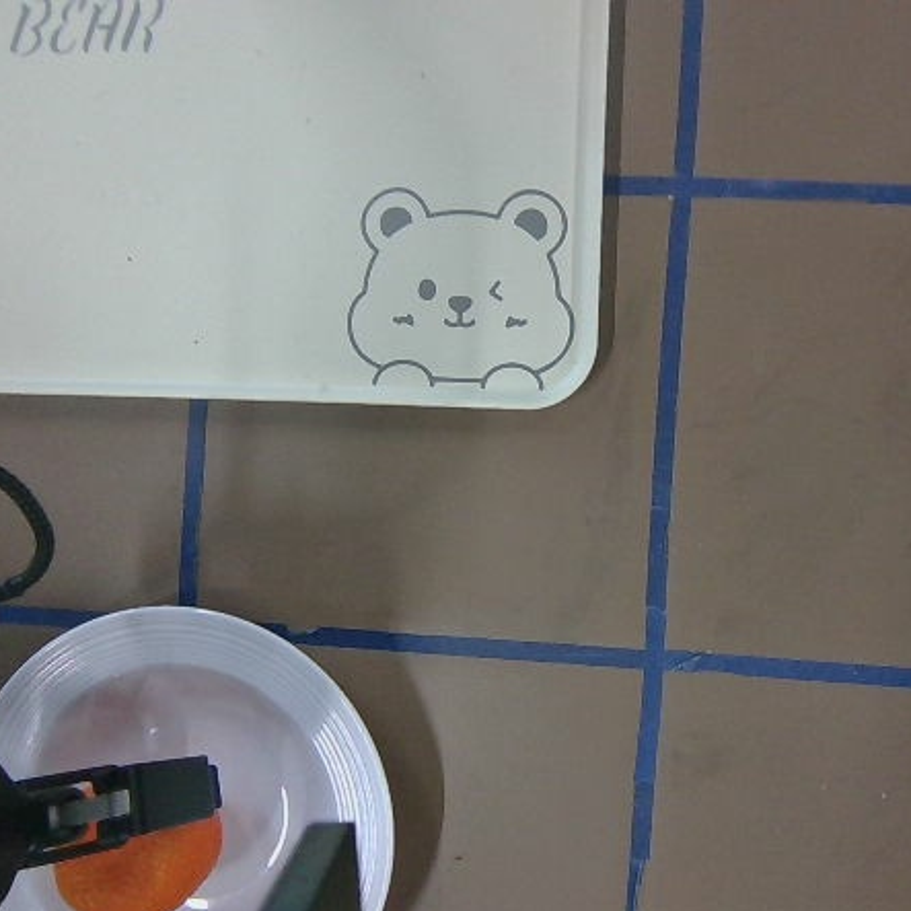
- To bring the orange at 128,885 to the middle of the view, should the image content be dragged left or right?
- right
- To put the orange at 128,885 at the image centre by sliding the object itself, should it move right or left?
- right
